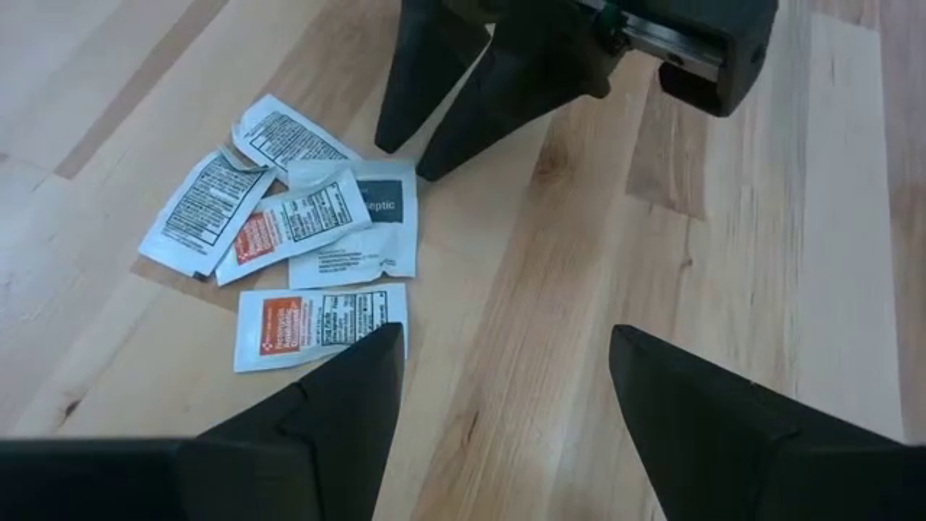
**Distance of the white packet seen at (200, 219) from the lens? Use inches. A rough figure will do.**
7 inches

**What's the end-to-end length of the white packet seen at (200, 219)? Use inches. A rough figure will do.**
2 inches

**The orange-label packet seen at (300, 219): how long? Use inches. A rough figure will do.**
2 inches

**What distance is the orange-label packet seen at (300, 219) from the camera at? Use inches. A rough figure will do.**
7 inches

